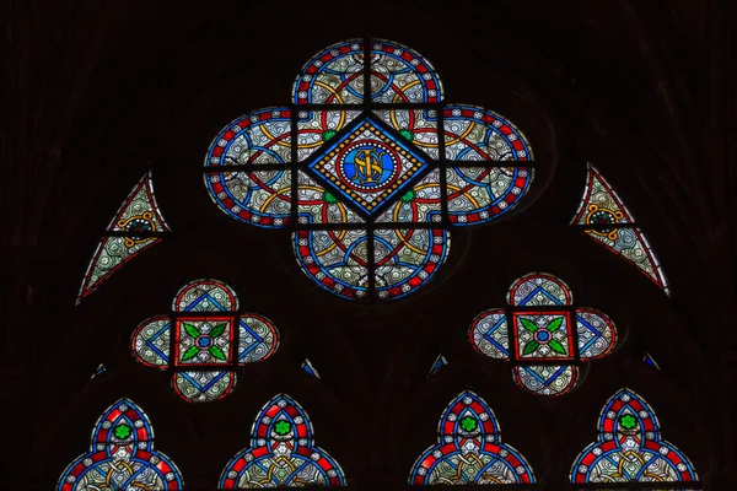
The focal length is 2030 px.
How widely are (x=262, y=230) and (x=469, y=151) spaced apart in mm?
2070

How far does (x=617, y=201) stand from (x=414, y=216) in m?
1.78

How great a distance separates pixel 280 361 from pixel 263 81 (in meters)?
2.92

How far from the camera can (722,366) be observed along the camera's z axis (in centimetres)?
1622

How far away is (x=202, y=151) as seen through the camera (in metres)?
18.2

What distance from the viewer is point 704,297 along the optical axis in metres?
16.9

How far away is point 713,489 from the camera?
1598 centimetres

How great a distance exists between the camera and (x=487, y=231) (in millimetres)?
17531

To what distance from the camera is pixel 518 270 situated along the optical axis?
1742 cm

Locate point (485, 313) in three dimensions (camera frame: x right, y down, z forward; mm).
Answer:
(996, 579, 17219)

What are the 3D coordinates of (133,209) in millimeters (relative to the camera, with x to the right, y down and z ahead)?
(-2070, -319, 17844)

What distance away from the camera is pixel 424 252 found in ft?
57.7

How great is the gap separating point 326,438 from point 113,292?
2248 millimetres

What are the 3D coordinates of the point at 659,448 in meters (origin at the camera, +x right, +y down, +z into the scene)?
(2.37, 1.66, 16.58)

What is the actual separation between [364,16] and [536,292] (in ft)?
10.4

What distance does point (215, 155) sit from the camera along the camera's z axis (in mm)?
18203

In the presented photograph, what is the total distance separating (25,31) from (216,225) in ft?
8.41

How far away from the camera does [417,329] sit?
17.0 m
